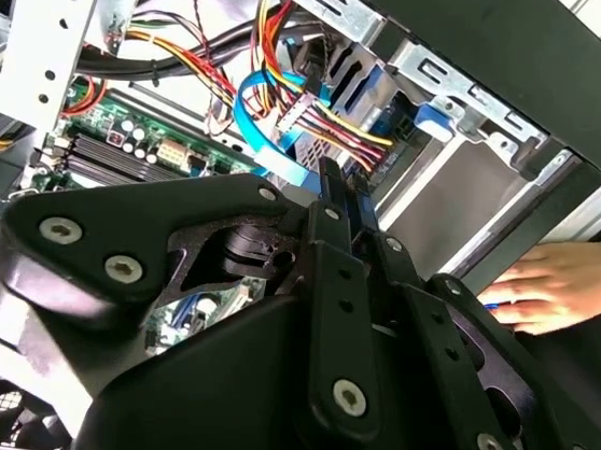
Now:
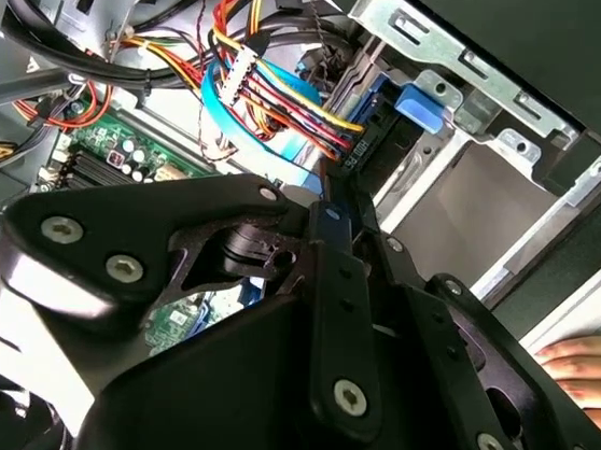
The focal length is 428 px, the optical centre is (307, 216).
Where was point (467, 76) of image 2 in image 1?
[472, 103]
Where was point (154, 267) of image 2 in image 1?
on the gripper
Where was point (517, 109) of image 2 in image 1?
[506, 124]
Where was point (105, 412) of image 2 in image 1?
on the gripper
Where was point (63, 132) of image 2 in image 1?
[59, 119]
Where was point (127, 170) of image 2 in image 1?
[129, 149]
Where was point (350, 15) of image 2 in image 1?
[387, 63]
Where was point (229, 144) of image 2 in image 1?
[227, 117]
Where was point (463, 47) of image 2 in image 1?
[472, 84]
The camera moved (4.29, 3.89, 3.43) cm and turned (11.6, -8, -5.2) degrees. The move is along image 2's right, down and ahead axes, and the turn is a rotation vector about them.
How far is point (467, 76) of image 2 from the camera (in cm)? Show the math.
Same point in image 1: (472, 103)
Lens distortion: small
Corrected for the turn = (472, 103) rotated by (-11.6, 8, 5.2) degrees = (545, 206)
Shift in y = 206 - 76 = 130 px
Pixels from centre = 206 - 216 = -10 px
Depth = (focal length × move down - pixels from centre × move ahead) / shift = (428 × 3.89 - (-10) × 3.43) / 130 = (1664.92 - (-34.3)) / 130 = 1699.22 / 130 = 13.1 cm
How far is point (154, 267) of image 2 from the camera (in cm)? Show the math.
Same point in image 1: it moves with the camera, so can't triangulate
Depth ≈ 7.5 cm
